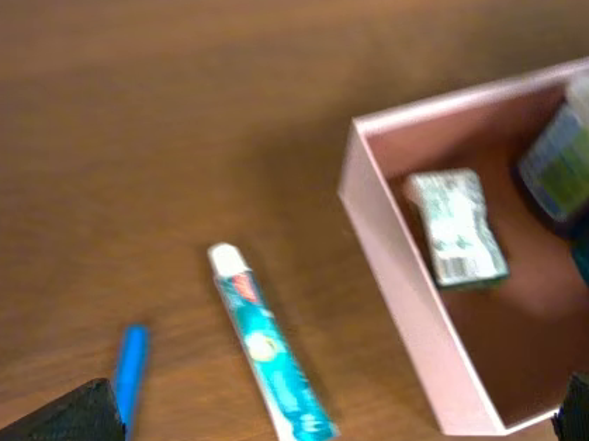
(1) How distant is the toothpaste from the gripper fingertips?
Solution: 20.4 centimetres
